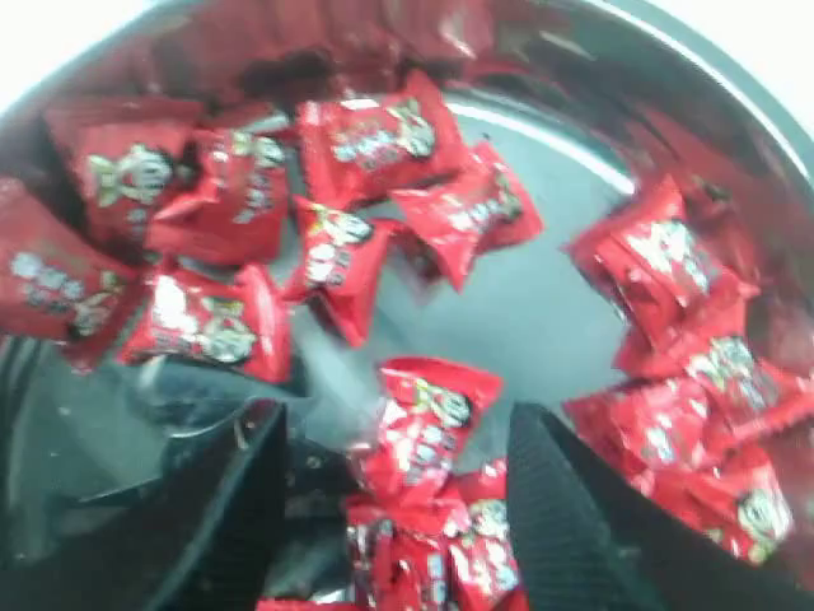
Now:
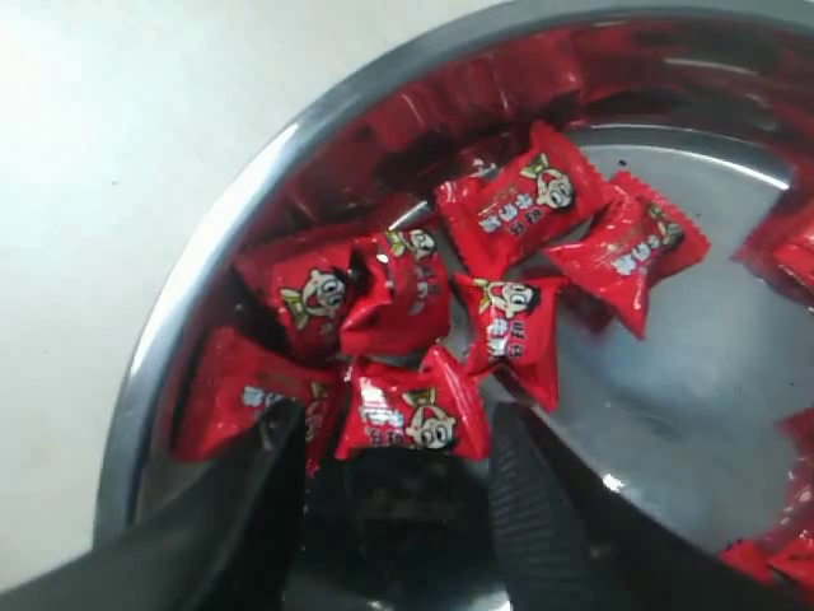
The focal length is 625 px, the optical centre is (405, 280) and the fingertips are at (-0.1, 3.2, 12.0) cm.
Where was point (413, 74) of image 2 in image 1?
out of view
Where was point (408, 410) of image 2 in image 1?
[205, 316]
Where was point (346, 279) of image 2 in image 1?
[173, 167]
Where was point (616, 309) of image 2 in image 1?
[443, 262]
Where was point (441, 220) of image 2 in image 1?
[297, 139]
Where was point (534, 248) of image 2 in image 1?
[383, 192]
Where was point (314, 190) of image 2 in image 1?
[163, 60]
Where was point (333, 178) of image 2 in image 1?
[189, 56]
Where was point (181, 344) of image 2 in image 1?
out of view
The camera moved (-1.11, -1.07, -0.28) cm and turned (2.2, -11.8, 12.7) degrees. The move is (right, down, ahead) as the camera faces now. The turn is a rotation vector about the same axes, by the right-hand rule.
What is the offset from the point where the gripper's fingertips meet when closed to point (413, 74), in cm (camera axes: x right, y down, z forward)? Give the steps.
Same point in image 1: out of view, so can't triangulate
Depth by eye ≈ 14.1 cm
Right of the camera = (x − centre x) × depth / focal length = (413 − 405) × 14.1 / 625 = 0.2 cm
Down from the camera = (y − centre y) × depth / focal length = (74 − 280) × 14.1 / 625 = -4.6 cm
Offset = (right, down, depth) − fingertips = (0.2, -4.6, 14.1) − (-0.1, 3.2, 12.0) = (0.3, -7.8, 2.1) cm
Between the fingers? no
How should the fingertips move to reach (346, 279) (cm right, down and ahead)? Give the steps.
Same point in image 1: (173, 167)
Lens distortion: small
Corrected for the turn = (173, 167) rotated by (-2.2, 11.8, -12.7) degrees = (296, 234)
Disparity in x = 296 − 346 = -50 px
Pixels from centre = 296 − 405 = -109 px
Depth = (focal length × move right − pixels from centre × move ahead) / disparity = (625 × (-1.11) − (-109) × (-0.28)) / (-50) = (-693.75 − 30.52) / (-50) = -724.27 / (-50) = 14.5 cm
Right of the camera = (x − centre x) × depth / focal length = (346 − 405) × 14.5 / 625 = -1.4 cm
Down from the camera = (y − centre y) × depth / focal length = (279 − 280) × 14.5 / 625 = 0.0 cm
Offset = (right, down, depth) − fingertips = (-1.4, 0.0, 14.5) − (-0.1, 3.2, 12.0) = (-1.3, -3.2, 2.5) cm
Between the fingers? no
